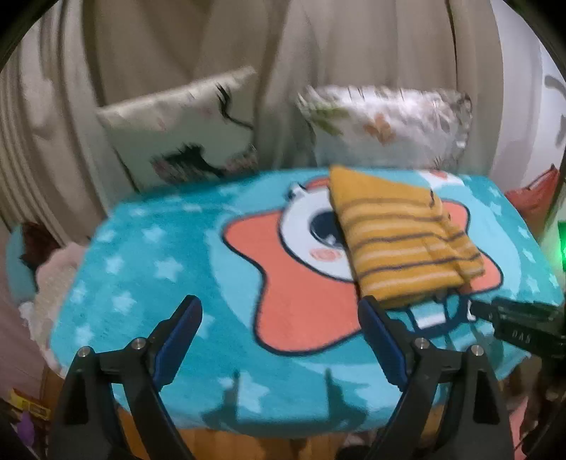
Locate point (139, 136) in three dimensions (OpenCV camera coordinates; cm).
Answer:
(-29.6, -21.1, 34.9)

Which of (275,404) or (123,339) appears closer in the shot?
(275,404)

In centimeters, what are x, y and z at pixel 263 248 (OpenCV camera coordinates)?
(-2.7, 1.8, 33.9)

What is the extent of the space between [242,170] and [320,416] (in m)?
0.504

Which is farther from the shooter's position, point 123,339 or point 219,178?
point 219,178

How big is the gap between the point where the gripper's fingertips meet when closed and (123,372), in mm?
98

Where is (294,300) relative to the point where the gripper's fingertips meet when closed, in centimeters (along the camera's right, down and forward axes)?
(1.8, 4.7, 13.9)

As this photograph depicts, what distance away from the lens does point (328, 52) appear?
33.5cm

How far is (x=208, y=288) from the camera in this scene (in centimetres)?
29.3

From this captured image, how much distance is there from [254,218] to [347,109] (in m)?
0.307

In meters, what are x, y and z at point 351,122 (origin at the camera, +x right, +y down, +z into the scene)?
(0.154, -0.249, 0.411)

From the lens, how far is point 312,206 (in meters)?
0.400

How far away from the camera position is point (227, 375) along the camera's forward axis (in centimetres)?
20.4

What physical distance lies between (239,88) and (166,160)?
224 mm

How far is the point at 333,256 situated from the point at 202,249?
211 mm

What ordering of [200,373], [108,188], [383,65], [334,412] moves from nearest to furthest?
[334,412], [200,373], [383,65], [108,188]

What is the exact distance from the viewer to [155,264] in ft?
1.089

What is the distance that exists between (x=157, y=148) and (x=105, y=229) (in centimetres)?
24.1

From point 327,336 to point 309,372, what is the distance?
0.048 metres

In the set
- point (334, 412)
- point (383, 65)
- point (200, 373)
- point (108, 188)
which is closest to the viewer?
point (334, 412)

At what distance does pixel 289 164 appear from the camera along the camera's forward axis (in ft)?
1.821

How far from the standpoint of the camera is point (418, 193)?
1.117 feet

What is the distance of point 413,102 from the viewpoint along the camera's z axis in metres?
0.373

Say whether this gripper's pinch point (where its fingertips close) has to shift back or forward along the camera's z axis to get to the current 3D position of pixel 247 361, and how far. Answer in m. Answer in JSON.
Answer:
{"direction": "forward", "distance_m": 0.086}

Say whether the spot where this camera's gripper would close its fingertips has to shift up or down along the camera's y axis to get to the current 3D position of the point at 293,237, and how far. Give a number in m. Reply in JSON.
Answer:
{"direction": "up", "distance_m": 0.034}

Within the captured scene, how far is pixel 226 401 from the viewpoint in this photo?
182 millimetres

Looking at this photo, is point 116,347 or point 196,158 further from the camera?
point 196,158
